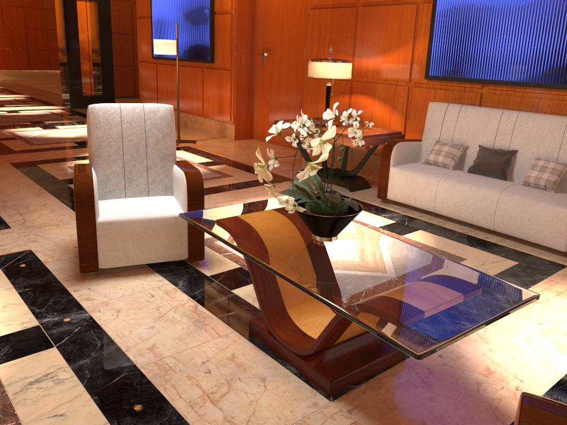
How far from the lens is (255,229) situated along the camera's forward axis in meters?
2.46

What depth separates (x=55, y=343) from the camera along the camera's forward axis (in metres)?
2.33

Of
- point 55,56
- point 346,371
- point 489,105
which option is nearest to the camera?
point 346,371

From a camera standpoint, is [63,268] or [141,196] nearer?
[63,268]

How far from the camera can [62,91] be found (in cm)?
1085

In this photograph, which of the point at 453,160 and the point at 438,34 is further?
the point at 438,34

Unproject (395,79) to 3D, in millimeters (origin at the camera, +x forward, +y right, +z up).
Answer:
(5235, 1175, 1393)

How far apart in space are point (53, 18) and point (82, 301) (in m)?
21.2

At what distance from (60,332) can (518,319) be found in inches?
91.8

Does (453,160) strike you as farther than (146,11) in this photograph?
No

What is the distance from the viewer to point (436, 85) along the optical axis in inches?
193

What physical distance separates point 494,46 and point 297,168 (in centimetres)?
255

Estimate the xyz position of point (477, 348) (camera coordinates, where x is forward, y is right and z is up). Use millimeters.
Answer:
(2435, 923, -649)

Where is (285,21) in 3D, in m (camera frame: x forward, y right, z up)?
(6.89, 0.03, 2.64)

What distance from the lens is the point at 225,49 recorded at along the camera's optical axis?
7.45 m

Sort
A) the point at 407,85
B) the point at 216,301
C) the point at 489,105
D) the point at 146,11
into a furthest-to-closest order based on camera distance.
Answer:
the point at 146,11 > the point at 407,85 > the point at 489,105 > the point at 216,301

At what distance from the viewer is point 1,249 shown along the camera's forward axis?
11.0 ft

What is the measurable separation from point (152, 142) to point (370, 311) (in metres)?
2.10

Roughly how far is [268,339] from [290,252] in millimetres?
460

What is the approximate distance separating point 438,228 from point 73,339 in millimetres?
2874

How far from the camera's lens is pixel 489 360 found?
92.3 inches

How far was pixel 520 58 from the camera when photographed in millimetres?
4189

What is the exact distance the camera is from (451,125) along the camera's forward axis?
453 cm
